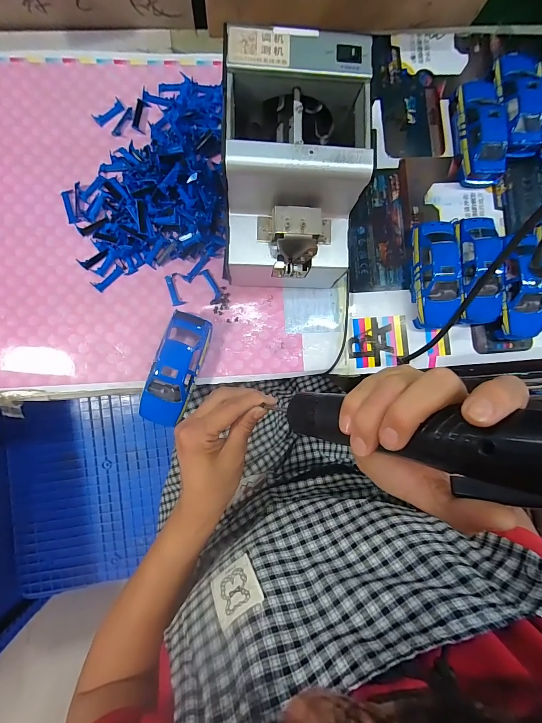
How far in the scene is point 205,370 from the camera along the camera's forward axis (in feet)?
1.302

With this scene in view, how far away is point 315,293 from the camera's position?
410mm

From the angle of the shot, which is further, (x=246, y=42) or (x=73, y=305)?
(x=73, y=305)

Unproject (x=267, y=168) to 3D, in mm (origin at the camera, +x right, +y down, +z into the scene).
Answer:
(-3, -157, 267)

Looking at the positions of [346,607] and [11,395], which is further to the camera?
[11,395]

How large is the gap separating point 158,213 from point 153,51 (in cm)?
21.3

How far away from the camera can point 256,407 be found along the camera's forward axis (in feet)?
0.983

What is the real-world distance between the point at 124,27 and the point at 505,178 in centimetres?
52.2

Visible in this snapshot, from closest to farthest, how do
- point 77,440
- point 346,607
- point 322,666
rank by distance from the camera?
point 322,666 → point 346,607 → point 77,440

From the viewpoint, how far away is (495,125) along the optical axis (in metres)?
0.397

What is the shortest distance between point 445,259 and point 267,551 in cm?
36.8

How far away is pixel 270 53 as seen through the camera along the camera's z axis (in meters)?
0.264

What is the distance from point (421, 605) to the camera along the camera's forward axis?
0.223 meters

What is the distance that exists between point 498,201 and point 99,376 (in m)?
0.553

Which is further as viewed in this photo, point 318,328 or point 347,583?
point 318,328

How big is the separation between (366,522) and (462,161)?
442 mm

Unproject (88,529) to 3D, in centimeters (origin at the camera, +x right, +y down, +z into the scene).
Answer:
(-45.5, 41.9, 81.9)

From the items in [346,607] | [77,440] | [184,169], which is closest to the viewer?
[346,607]

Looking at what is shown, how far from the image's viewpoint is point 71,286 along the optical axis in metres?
0.388

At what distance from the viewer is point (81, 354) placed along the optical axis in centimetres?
38.6

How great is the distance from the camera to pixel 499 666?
7.37 inches

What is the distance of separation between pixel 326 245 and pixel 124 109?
0.997ft

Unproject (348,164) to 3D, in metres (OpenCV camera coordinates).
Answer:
(0.063, -0.159, 0.266)
